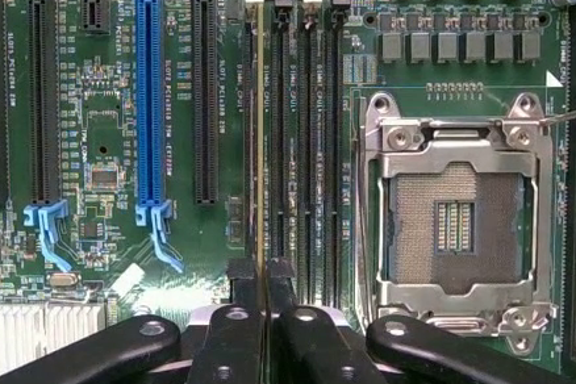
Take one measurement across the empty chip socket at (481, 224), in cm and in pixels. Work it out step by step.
Actual span ≈ 7.6 cm
Opposite edges: (357, 224), (551, 224)
Span in the image = 551 - 357 = 194 px
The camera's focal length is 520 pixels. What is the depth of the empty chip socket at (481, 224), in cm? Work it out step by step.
Distance = focal length * actual span / span in the image = 520 * 7.6 / 194 = 20.4 cm
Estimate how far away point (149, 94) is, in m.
0.19
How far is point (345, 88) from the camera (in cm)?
19.8
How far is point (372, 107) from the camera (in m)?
0.20
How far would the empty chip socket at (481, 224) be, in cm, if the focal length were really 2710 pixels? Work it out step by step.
Distance = focal length * actual span / span in the image = 2710 * 7.6 / 194 = 106.2 cm
